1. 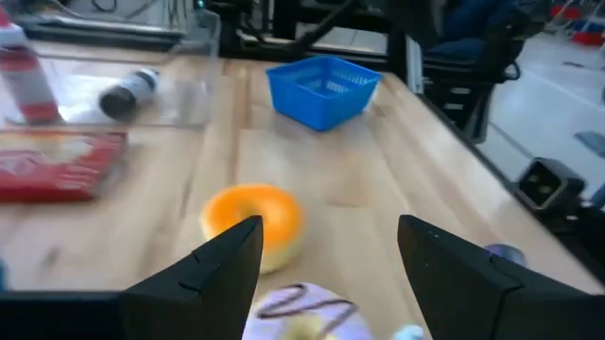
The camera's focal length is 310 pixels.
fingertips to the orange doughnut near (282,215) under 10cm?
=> No
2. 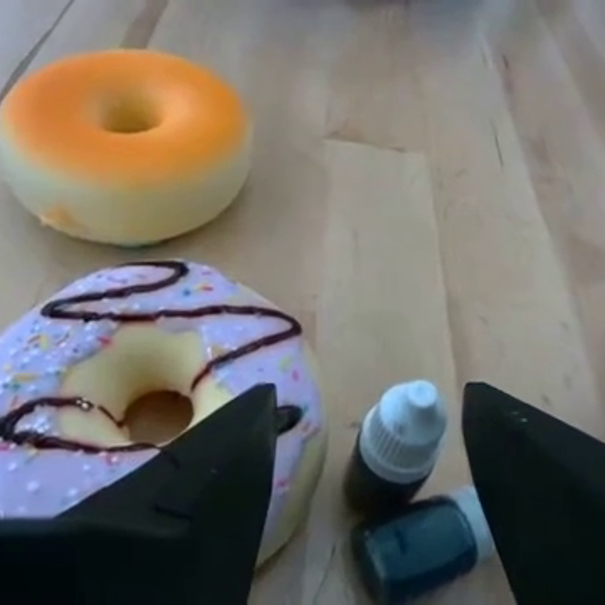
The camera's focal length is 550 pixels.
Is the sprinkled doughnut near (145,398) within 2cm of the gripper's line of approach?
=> No
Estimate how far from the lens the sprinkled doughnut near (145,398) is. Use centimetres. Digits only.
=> 13.8
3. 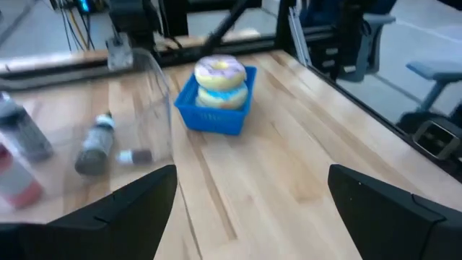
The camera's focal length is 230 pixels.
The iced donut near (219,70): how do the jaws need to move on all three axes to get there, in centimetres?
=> left 3.2, up 2.2, forward 27.8
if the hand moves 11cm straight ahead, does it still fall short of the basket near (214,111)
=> Yes
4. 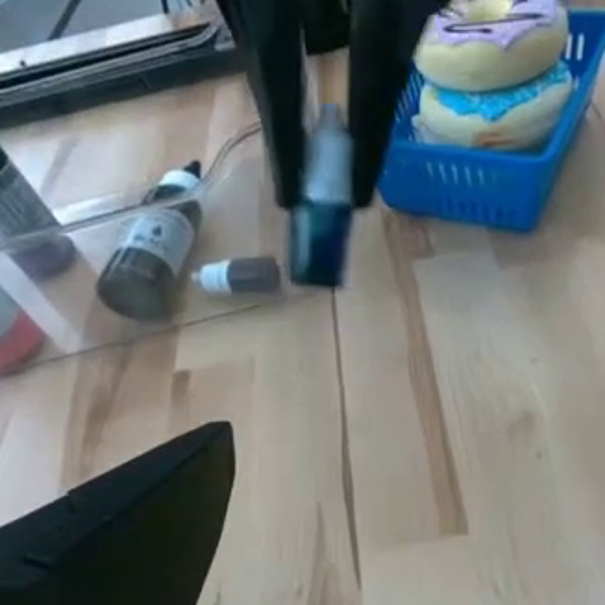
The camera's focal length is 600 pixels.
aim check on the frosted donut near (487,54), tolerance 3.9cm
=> No
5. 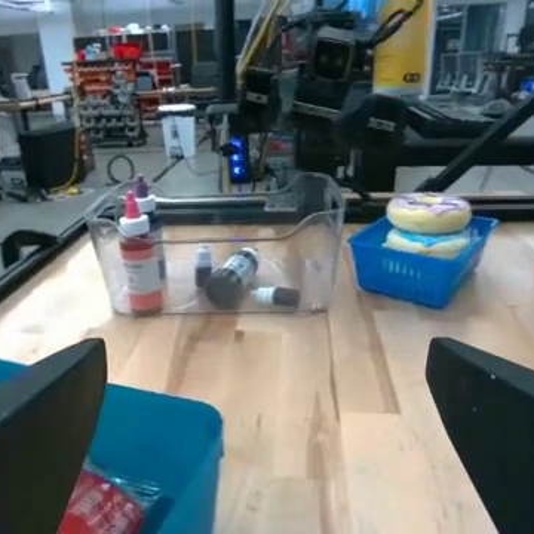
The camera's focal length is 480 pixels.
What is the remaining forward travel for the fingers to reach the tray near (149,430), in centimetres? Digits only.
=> 12.8
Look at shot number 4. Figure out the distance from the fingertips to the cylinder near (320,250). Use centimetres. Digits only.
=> 6.9
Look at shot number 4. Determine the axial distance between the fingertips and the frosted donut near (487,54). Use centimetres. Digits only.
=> 22.2
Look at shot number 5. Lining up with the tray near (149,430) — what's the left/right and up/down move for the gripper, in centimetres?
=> left 5.5, down 12.3
